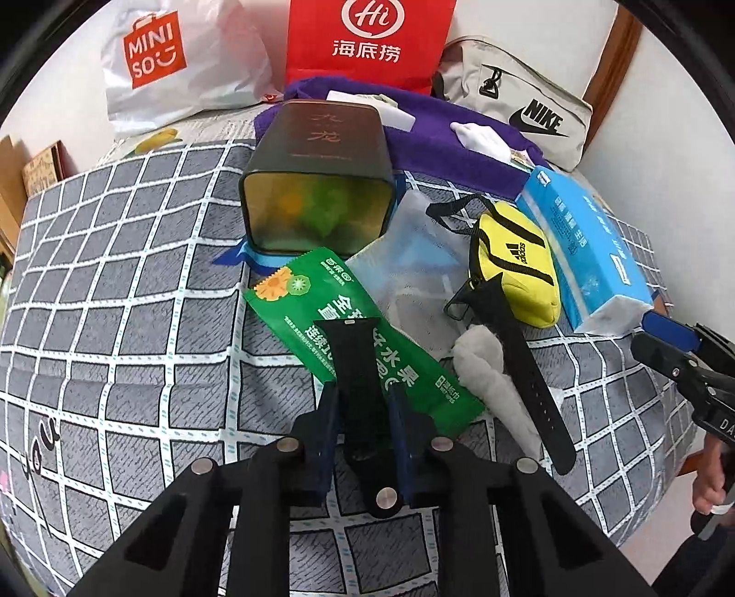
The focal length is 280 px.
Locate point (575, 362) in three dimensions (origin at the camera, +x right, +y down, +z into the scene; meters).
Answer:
(0.154, 0.031, 0.160)

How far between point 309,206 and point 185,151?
174 millimetres

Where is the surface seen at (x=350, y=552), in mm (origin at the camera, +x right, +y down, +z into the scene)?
(-5, 101, 91)

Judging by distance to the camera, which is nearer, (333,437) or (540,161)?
(333,437)

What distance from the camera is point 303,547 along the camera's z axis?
88 millimetres

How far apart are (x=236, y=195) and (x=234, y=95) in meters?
0.228

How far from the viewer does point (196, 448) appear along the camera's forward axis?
0.331 ft

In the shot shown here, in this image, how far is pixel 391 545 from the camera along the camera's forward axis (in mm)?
96

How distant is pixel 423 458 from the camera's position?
7.5 centimetres

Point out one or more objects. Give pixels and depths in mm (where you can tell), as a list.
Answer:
- dark tin (317, 184): 125 mm
- grey checked bedspread (138, 285): 136 mm
- longer black watch strap (528, 368): 137 mm
- white crumpled cloth (487, 368): 129 mm
- clear plastic bag (414, 257)

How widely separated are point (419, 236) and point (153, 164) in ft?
0.816

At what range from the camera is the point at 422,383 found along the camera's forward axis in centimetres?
13.0

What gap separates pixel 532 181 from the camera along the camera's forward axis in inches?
8.61

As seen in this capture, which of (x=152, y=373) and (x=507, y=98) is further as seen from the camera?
(x=507, y=98)

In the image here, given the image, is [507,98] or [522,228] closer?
[522,228]

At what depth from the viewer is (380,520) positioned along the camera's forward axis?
10.2 centimetres

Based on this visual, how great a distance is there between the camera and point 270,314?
0.448 feet

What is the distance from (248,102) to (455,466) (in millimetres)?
441
